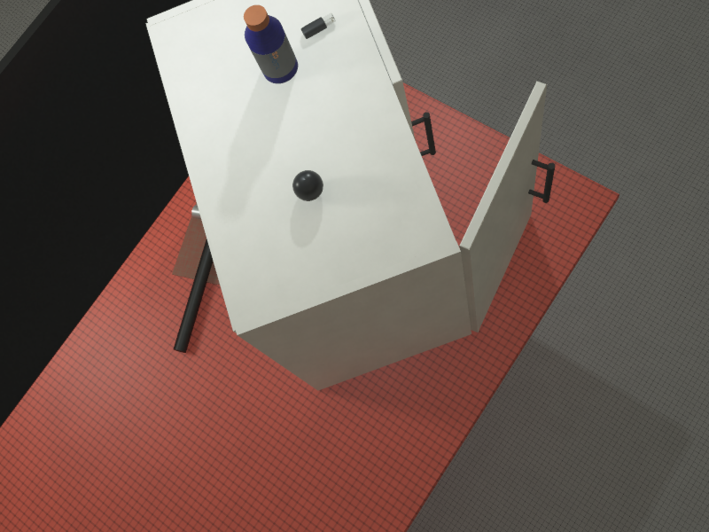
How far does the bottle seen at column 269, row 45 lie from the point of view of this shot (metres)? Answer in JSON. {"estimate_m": 0.992}
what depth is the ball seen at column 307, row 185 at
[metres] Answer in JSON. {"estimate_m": 0.977}
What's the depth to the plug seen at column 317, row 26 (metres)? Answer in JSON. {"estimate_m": 1.075}
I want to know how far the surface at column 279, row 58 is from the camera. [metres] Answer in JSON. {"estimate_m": 1.022}
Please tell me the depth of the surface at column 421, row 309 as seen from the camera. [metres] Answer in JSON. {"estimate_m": 1.143}
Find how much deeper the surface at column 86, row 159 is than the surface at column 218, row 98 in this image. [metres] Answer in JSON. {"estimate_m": 0.731}
